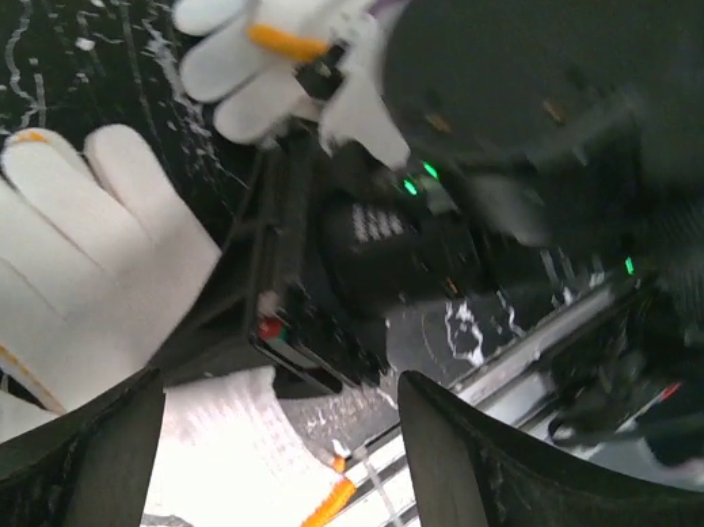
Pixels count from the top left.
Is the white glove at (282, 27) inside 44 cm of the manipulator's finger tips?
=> Yes
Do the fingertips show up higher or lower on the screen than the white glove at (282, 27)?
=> Lower
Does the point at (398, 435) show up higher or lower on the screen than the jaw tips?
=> Lower
